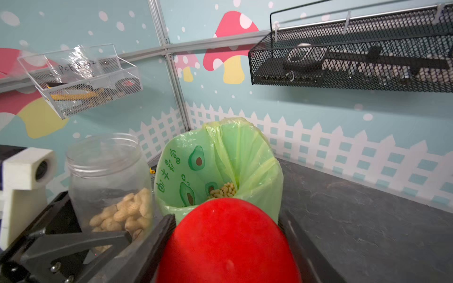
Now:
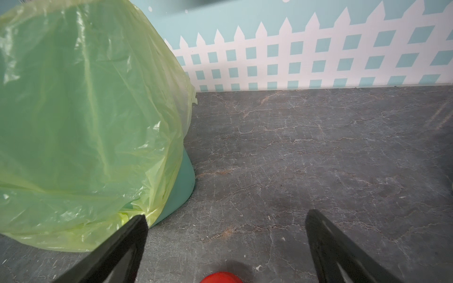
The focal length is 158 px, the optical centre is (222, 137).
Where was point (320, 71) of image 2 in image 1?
[389, 176]
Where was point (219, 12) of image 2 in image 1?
[305, 110]
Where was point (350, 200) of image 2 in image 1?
out of view
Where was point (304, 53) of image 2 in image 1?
[376, 158]
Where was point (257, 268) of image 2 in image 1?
out of view
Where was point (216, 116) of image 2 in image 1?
[285, 186]
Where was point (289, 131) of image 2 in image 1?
[353, 227]
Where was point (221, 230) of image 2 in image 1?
out of view
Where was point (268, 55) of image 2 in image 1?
[340, 149]
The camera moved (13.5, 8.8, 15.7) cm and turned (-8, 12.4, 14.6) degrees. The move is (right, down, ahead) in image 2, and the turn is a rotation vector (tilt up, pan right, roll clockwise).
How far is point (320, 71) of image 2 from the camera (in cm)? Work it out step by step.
Match in image 1: (389, 176)
Lens distortion: small, but non-square pixels can throw off triangulation
Depth ≈ 44.0 cm
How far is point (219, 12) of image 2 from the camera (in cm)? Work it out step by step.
Match in image 1: (305, 110)
Lens distortion: small, but non-square pixels can throw off triangulation
Depth ≈ 42.0 cm
